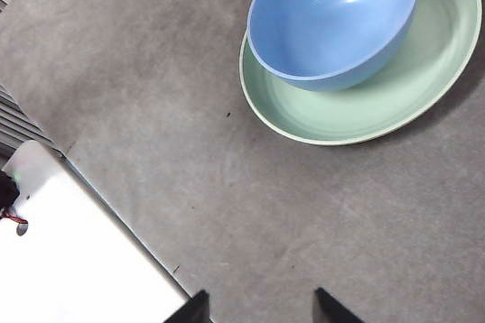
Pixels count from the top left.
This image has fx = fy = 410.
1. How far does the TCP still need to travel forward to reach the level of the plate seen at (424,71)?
It's 9.1 inches.
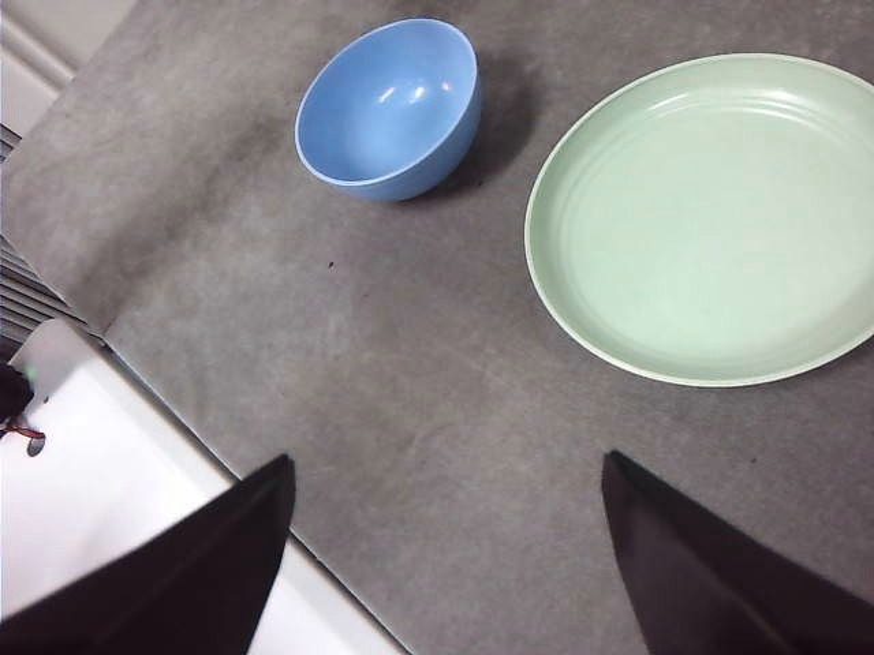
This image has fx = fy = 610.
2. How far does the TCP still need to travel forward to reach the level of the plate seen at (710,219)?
It's 9.5 inches.
